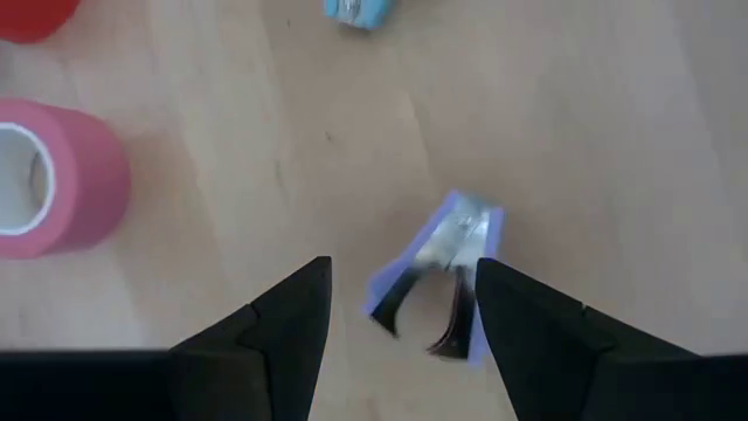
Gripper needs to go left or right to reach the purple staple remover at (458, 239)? Right
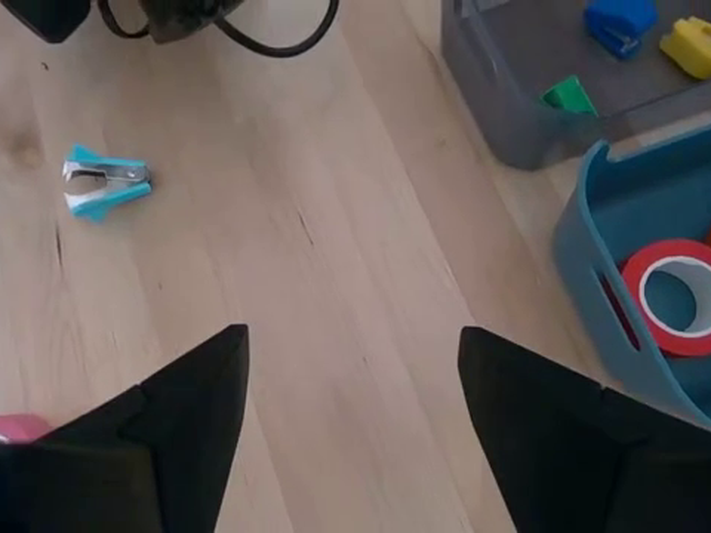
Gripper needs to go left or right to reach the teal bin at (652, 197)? Right
